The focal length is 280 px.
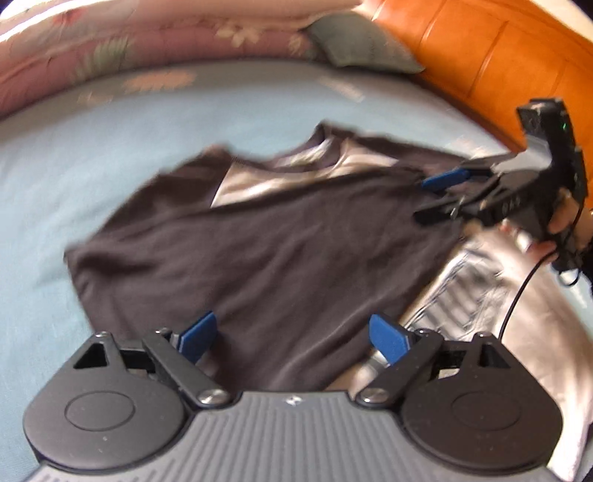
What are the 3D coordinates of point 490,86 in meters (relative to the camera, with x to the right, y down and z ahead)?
(0.674, -0.566, 0.644)

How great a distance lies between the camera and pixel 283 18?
0.612 metres

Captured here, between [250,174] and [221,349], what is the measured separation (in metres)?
0.169

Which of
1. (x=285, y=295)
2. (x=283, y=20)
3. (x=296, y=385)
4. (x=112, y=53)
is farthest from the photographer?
(x=283, y=20)

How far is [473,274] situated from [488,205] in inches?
3.71

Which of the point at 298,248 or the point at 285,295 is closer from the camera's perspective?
the point at 285,295

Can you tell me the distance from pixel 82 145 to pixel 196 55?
17.60 inches

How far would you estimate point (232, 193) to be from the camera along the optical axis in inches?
9.22

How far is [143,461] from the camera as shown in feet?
0.109

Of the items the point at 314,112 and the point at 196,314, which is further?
the point at 314,112

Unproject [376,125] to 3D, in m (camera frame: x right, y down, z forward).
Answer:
(0.144, -0.219, 0.433)

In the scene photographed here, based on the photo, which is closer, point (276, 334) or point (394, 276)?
point (276, 334)

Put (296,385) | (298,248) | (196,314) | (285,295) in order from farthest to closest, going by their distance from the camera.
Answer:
1. (298,248)
2. (285,295)
3. (196,314)
4. (296,385)

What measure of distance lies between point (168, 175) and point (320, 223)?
0.139m

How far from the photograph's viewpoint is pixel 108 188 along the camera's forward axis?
0.212m

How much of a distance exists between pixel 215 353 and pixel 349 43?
2.845 feet

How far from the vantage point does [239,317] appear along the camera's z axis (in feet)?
0.536

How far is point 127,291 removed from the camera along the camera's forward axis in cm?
15.2

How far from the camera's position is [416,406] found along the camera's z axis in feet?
0.167

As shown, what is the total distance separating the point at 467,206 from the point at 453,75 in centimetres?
91.8

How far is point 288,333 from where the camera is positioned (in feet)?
0.536

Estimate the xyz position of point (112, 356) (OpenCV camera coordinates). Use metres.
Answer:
(-0.056, 0.032, 0.067)

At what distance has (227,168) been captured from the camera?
251 millimetres
